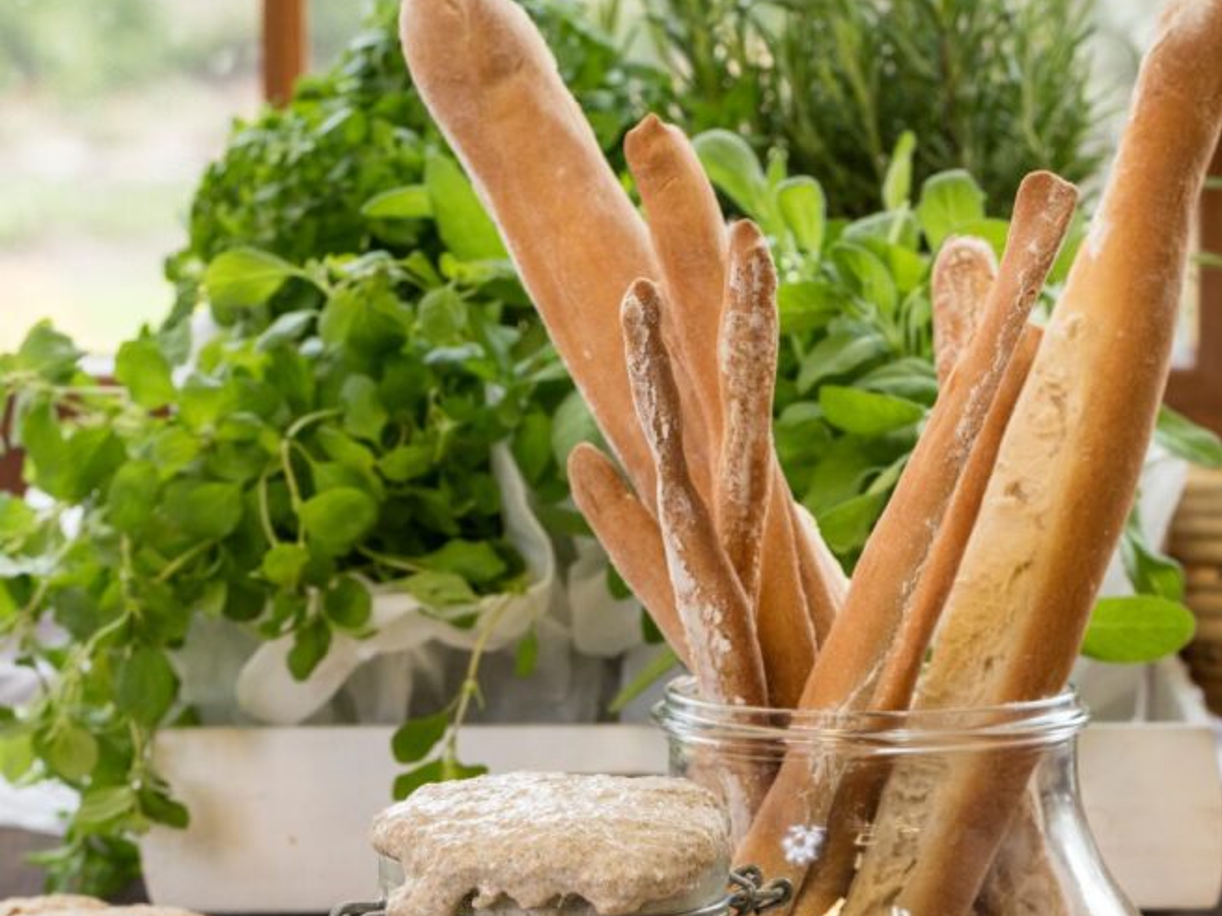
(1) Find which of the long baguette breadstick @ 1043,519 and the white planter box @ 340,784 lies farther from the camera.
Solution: white planter box
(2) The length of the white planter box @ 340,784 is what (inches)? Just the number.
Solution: 17.2
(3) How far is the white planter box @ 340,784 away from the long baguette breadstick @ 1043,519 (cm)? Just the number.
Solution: 43.4
